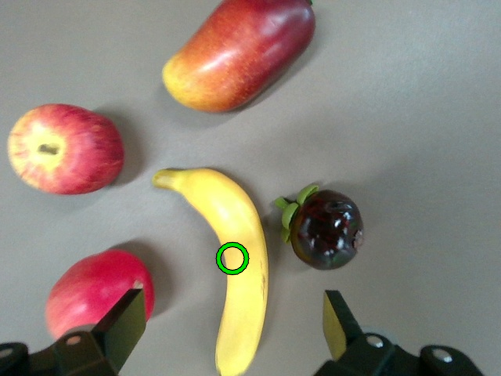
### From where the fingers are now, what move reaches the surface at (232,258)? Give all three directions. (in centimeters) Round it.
1 centimetre left, 0 centimetres up, 8 centimetres forward

